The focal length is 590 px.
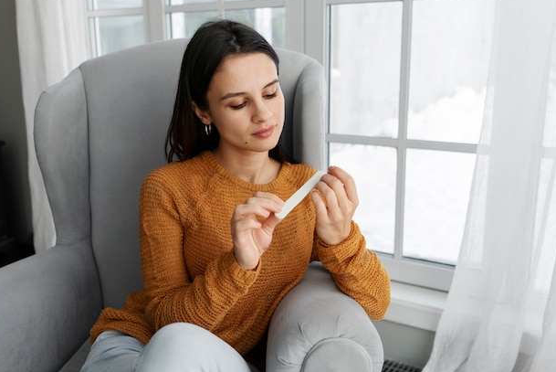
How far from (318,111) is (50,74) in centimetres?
132

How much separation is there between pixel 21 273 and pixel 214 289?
486 millimetres

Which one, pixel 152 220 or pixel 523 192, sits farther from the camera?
pixel 523 192

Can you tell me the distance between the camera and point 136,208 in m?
1.48

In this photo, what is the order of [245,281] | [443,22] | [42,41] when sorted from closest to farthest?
[245,281] → [443,22] → [42,41]

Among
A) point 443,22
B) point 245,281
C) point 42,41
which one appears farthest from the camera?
point 42,41

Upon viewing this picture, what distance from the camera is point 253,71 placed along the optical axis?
1097 millimetres

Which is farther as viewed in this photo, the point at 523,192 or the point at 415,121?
the point at 415,121

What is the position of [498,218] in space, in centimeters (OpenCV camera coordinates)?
(54, 8, 145)

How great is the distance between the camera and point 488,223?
1463 millimetres

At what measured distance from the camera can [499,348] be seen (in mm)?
1462

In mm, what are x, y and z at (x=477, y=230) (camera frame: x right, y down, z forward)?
(499, 112, 1485)

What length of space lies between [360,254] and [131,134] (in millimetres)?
677

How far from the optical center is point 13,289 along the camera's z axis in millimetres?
1215

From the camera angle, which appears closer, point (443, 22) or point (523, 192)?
point (523, 192)

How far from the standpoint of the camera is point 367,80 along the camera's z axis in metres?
1.87

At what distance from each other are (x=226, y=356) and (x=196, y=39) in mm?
593

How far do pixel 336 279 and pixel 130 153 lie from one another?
0.63 metres

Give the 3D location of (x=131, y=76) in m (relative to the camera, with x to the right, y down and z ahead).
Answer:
(-0.37, -0.28, 1.48)

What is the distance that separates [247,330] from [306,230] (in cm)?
24

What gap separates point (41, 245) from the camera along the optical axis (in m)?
2.36

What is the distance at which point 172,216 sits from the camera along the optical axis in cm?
118

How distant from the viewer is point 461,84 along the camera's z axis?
173 cm
